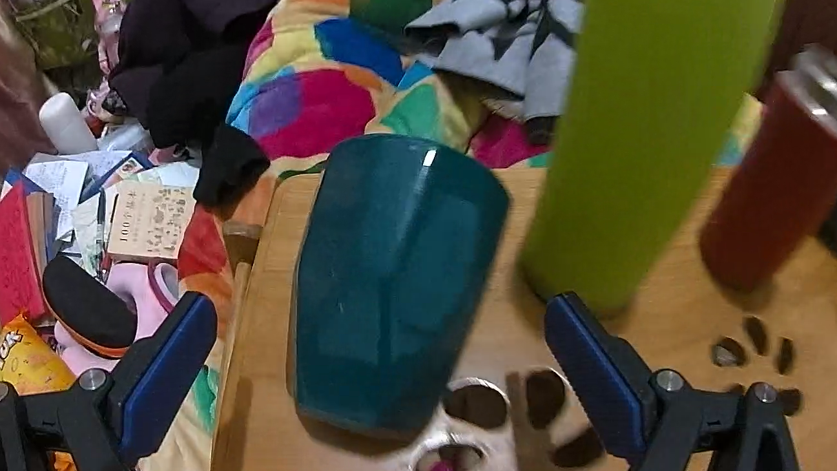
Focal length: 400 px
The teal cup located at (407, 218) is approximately 5.8 centimeters in width.
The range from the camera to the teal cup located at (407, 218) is 11.0 centimeters.
